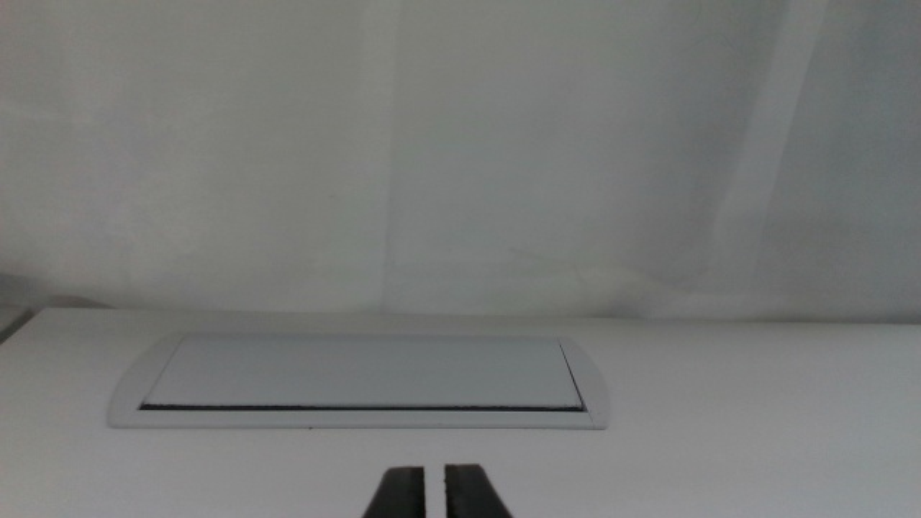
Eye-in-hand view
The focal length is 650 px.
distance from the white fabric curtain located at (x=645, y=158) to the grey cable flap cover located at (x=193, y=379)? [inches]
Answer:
15.6 in
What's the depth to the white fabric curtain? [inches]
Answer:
21.5 in
